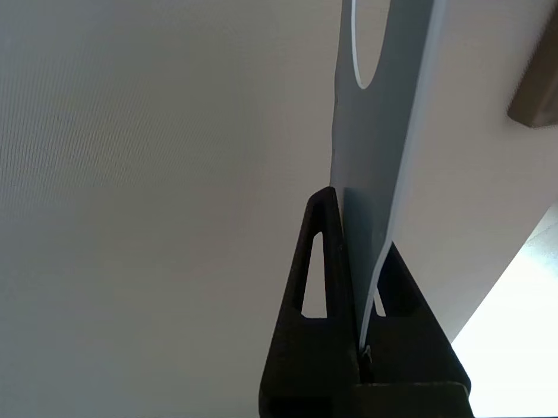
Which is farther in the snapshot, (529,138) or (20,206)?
(529,138)

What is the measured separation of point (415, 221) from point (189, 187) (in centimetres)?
18.8

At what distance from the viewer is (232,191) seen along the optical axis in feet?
0.800

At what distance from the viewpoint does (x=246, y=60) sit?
0.182 m

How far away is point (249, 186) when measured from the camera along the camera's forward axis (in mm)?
244

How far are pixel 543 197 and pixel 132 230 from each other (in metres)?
0.349

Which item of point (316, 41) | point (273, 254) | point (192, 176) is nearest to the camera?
point (316, 41)

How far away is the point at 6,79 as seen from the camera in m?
0.167

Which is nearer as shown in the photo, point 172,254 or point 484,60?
point 484,60

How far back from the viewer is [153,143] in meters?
0.205

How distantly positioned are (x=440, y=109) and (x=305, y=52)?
0.098 metres

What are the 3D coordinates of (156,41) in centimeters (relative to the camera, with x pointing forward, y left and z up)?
(16.7, 5.1, 7.0)

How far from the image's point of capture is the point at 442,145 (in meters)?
0.254

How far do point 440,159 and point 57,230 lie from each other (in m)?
0.249

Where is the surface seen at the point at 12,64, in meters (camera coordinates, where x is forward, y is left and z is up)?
(0.163, 0.107, 0.058)

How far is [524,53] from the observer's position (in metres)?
0.214

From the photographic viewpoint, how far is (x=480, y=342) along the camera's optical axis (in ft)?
3.347

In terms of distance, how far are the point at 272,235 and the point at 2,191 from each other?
0.161m

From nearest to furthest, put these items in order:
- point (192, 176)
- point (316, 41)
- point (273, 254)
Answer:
point (316, 41), point (192, 176), point (273, 254)

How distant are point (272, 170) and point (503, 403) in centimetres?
102.7

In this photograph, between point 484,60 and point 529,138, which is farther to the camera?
point 529,138

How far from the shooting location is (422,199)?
0.295 metres

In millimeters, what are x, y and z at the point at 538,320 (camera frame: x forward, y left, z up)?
(1046, -742, -320)
